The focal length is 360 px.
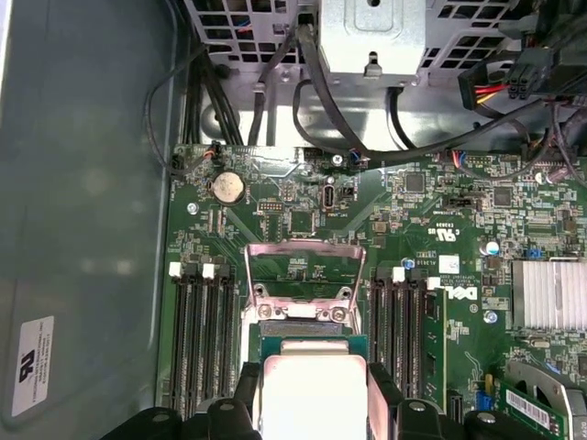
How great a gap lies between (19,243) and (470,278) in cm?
23.5

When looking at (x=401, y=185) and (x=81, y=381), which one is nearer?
(x=81, y=381)

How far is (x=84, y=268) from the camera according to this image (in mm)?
151

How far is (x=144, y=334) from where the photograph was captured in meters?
0.22

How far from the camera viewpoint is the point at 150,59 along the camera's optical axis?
20.7 centimetres

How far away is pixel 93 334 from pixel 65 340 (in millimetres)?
20

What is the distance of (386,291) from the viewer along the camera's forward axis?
22.9cm

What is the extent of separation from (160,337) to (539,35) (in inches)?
10.42

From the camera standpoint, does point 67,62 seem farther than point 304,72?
No

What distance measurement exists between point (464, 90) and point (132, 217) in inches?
7.94

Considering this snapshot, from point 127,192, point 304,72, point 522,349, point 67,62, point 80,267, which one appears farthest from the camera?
point 304,72

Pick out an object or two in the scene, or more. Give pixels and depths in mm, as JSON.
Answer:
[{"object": "cpu cover", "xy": [302, 247], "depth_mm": 236}]

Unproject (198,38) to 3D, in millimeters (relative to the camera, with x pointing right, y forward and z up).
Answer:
(-62, 234, 120)

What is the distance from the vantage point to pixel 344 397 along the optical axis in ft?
0.46

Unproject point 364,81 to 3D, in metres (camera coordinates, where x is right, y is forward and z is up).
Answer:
(0.034, 0.171, 0.068)

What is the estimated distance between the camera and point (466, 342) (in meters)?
0.23

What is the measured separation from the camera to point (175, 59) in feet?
0.80

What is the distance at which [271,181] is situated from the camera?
0.793ft
